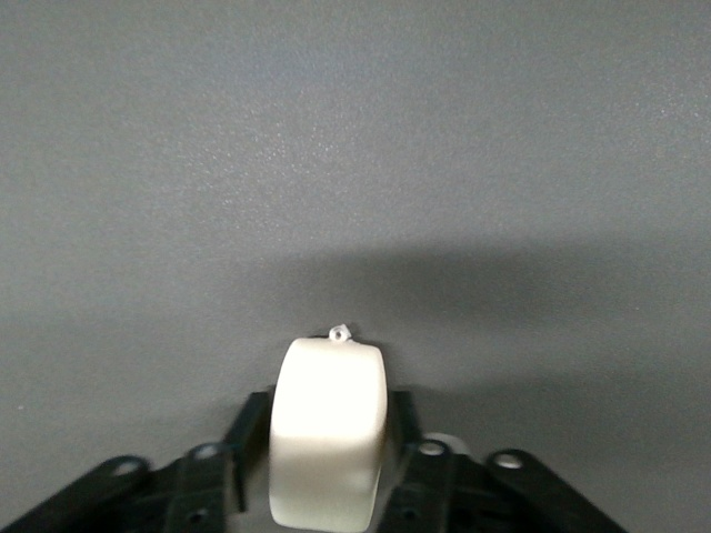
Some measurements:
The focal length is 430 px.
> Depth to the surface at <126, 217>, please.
~15.8 cm
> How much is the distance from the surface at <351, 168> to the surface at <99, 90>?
~9.5 cm
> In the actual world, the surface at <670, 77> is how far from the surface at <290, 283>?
~14.8 cm
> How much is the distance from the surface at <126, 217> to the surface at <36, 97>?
~5.3 cm
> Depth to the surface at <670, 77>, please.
~14.3 cm
